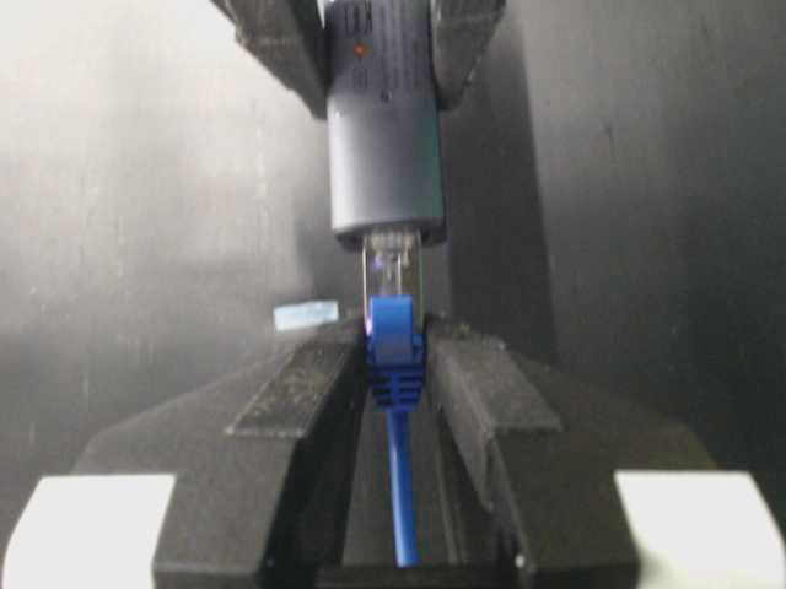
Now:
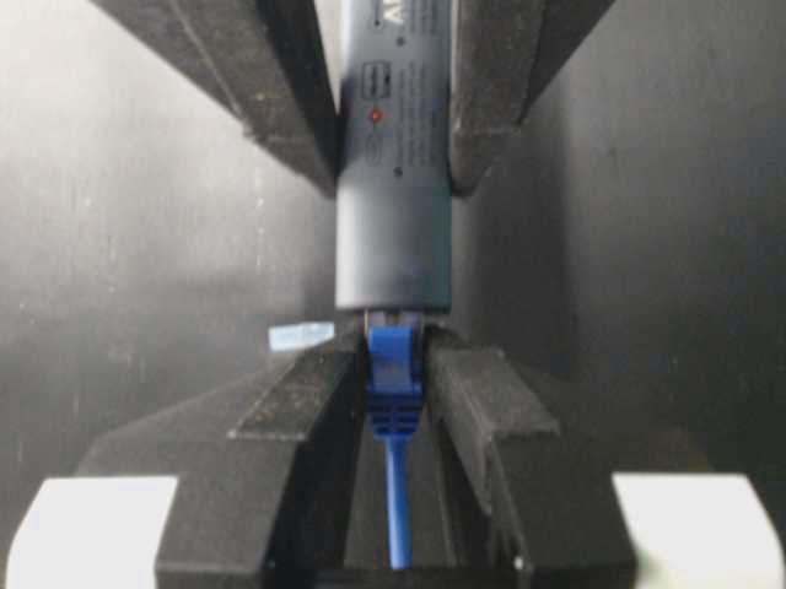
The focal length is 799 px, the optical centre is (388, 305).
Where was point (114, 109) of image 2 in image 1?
[120, 99]
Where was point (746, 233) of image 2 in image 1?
[744, 205]
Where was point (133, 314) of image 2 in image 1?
[141, 297]
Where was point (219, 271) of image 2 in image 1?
[224, 254]
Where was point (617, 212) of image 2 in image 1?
[615, 187]
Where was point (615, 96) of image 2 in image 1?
[612, 73]
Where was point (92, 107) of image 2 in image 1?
[99, 97]
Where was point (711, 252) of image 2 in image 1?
[710, 224]
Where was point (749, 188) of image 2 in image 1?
[747, 160]
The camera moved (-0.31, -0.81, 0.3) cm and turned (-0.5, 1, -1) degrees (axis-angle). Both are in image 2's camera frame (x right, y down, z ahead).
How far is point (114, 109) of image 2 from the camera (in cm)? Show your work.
In image 1: (120, 99)
Lens distortion: small
Without the rotation = (120, 99) rotated by (0.5, -1, 1) degrees = (107, 85)
Shift in y = 85 - 109 = -24 px
Pixels from centre = 85 - 305 = -220 px
Depth = (focal length · move down - pixels from centre · move ahead) / shift = (799 · (-0.81) - (-220) · 0.3) / (-24) = (-647.19 - (-66)) / (-24) = -581.19 / (-24) = 24.2 cm
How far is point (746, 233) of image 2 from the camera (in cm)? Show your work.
In image 1: (744, 205)
Lens distortion: small
Without the rotation = (744, 205) rotated by (0.5, -1, 1) degrees = (730, 205)
Shift in y = 205 - 233 = -28 px
Pixels from centre = 205 - 305 = -100 px
Depth = (focal length · move down - pixels from centre · move ahead) / shift = (799 · (-0.81) - (-100) · 0.3) / (-28) = (-647.19 - (-30)) / (-28) = -617.19 / (-28) = 22.0 cm
